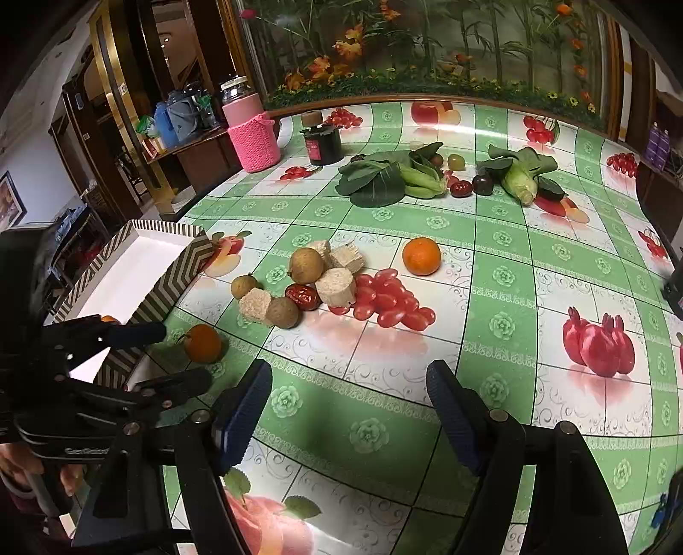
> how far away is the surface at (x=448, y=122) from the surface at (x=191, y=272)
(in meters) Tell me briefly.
The real-world distance between the surface at (x=191, y=272) and the surface at (x=448, y=122) is approximately 0.465 meters.
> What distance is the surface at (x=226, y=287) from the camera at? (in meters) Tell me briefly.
Seen from the camera, the surface at (x=226, y=287) lies at a depth of 0.239 meters.
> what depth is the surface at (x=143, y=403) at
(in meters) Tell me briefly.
The camera sees the surface at (x=143, y=403) at a depth of 0.092 meters.
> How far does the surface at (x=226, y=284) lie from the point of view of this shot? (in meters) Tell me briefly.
In camera coordinates, the surface at (x=226, y=284) has a depth of 0.242 meters.
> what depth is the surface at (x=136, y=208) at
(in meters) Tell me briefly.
Relative to the camera, the surface at (x=136, y=208) sits at a depth of 2.689 meters.
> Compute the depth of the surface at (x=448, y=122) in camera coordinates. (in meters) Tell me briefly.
The surface at (x=448, y=122) lies at roughly 0.370 meters from the camera.
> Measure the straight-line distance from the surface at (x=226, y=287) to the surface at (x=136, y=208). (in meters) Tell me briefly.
Going straight from the surface at (x=226, y=287) to the surface at (x=136, y=208) covers 3.983 meters.
